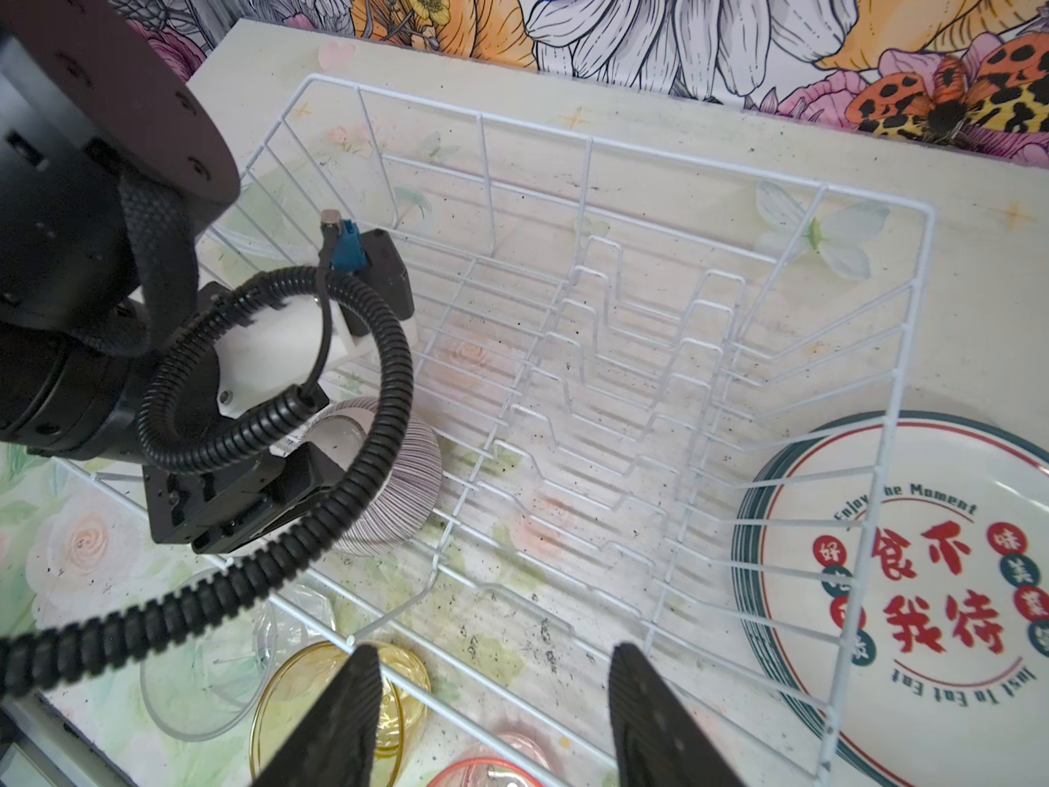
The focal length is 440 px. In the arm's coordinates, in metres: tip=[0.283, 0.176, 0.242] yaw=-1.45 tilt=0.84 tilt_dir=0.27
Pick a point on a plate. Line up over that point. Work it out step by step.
Plate: at (952, 654)
Spot straight below the gripper: (543, 618)
Gap right in the image: about 0.226 m
Gap up in the image: about -0.015 m
Image right, in the arm's axes = (cos(yaw), sin(yaw)) = (cos(-1.45), sin(-1.45)) = (0.121, -0.993)
Image up, in the arm's axes = (-sin(yaw), cos(yaw)) = (0.993, 0.121)
Move = gap right * image right + gap up * image up = 0.226 * (0.121, -0.993) + (-0.015) * (0.993, 0.121) = (0.012, -0.226) m
Target = tip + move = (0.283, 0.176) + (0.012, -0.226) = (0.295, -0.050) m
Distance to move = sqrt(0.012^2 + (-0.226)^2) = 0.226 m
Lined up to begin with (within 0.02 m)? 0.226 >= 0.02, so no
